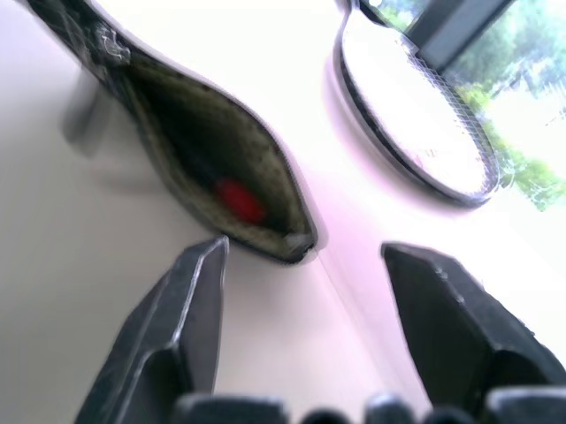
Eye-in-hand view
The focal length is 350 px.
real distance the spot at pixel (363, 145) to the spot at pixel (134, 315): 14.7 in.
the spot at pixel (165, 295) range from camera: 2.6 in.
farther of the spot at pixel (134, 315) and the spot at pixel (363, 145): The spot at pixel (363, 145).
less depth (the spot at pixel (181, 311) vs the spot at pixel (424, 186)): The spot at pixel (181, 311).
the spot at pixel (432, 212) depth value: 15.0 in.
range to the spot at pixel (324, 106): 16.4 in.
